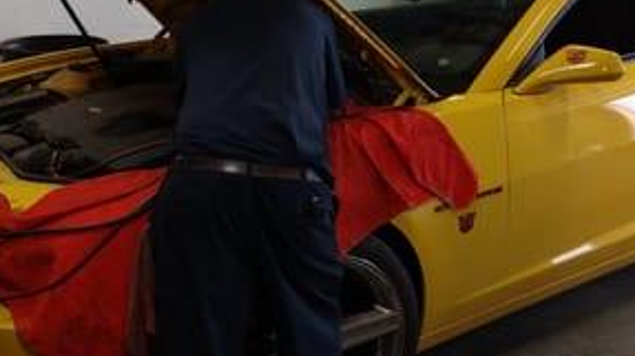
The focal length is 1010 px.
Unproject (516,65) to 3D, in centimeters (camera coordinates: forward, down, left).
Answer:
(299, -34, -60)

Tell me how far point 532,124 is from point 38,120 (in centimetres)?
143

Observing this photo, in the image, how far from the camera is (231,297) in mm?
2230

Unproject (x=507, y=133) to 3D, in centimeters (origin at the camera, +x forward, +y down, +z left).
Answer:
(289, -13, -55)

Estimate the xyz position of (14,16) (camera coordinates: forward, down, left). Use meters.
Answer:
(6.14, -0.95, 1.77)

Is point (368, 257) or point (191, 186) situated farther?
point (368, 257)

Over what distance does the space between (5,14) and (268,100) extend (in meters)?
4.30

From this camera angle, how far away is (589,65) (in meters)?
2.79

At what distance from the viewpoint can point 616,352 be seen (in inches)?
136

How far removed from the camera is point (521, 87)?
2.93 metres

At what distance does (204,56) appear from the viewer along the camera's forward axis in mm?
2345

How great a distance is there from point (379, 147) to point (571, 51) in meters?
0.68

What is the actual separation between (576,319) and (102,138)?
73.5 inches

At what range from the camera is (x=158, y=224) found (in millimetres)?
2217

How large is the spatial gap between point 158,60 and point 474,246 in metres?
1.30

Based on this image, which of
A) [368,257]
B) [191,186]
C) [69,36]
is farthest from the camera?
[69,36]

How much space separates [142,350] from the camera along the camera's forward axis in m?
2.24

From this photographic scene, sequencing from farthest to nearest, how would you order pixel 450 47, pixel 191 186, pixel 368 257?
pixel 450 47
pixel 368 257
pixel 191 186

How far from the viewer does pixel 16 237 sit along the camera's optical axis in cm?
234

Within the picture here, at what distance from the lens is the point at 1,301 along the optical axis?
2.33 meters

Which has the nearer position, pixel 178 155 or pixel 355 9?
pixel 178 155

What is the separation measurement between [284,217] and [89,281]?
0.44 meters

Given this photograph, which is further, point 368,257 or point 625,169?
point 625,169
